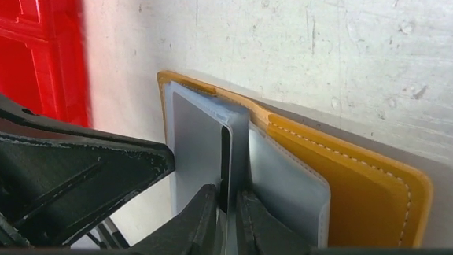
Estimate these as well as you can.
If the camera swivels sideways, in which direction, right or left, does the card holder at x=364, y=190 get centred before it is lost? right
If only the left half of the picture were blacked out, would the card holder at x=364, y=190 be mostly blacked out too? no
